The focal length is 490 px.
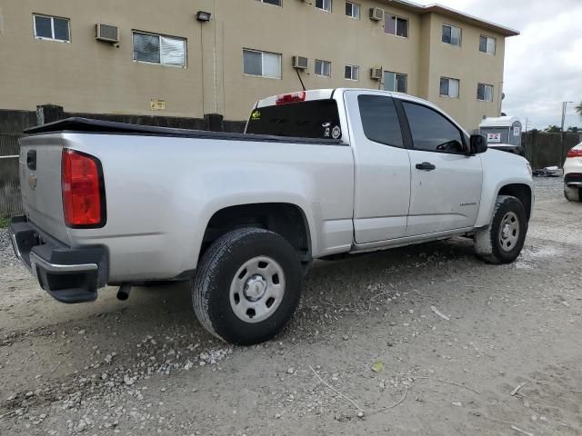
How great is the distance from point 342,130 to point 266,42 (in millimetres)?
14793

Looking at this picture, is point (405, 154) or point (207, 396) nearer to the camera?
point (207, 396)

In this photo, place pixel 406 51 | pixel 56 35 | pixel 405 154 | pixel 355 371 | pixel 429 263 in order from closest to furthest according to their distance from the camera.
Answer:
pixel 355 371
pixel 405 154
pixel 429 263
pixel 56 35
pixel 406 51

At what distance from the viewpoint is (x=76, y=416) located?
2652 millimetres

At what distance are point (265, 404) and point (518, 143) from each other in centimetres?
2051

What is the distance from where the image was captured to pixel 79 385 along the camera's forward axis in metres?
2.99

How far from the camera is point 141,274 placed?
3025mm

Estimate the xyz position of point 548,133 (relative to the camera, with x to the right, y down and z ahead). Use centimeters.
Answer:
(1148, -375, 2183)

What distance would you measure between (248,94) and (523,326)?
15014 millimetres

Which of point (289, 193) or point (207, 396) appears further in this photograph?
point (289, 193)

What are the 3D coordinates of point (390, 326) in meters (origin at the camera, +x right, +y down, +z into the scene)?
(0.79, 0.87, 3.91)

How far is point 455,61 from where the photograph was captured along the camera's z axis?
80.2 ft

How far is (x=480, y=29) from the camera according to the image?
25.5 meters

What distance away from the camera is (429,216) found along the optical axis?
4734 millimetres

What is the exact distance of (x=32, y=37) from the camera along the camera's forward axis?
1318cm

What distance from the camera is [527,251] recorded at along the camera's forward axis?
6.46m

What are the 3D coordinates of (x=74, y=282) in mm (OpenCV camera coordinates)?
(-1229, 369, 2777)

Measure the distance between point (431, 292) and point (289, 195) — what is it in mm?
2020

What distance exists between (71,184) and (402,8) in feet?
73.8

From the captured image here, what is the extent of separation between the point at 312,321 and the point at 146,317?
4.50ft

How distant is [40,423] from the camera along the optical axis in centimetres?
259

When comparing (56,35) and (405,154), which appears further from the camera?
(56,35)

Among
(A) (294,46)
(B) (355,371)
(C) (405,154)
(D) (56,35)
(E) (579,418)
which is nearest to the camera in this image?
(E) (579,418)
